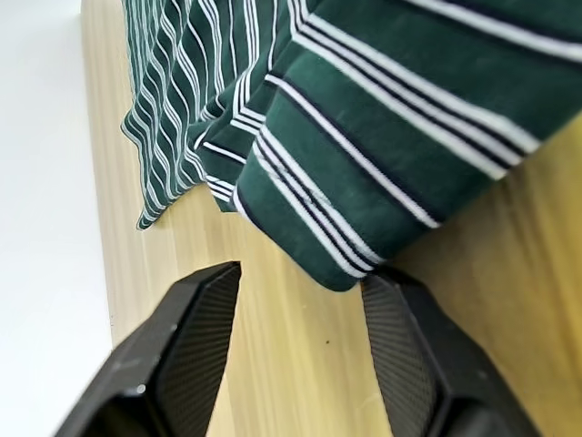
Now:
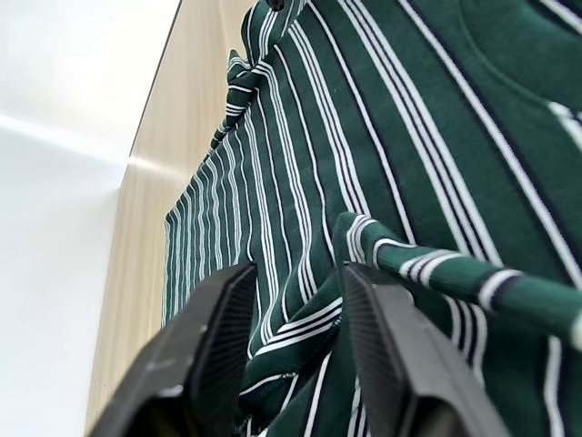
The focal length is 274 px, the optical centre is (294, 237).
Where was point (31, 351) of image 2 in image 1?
[20, 173]
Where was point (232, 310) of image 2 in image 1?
on the gripper
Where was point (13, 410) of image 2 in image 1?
[17, 223]
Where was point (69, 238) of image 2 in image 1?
[26, 60]
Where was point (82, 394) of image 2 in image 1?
[81, 213]
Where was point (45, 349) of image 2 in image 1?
[33, 172]
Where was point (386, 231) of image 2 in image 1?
moved
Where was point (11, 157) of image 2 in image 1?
out of view
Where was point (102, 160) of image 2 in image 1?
out of view
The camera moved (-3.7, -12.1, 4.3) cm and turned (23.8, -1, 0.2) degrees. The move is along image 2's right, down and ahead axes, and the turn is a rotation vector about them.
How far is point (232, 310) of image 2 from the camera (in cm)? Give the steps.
Same point in image 1: it moves with the camera, so can't triangulate
Estimated depth: about 6.6 cm
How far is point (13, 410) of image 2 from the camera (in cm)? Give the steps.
Same point in image 1: (17, 223)
Lens distortion: too large to triangulate
Estimated depth: about 50.5 cm
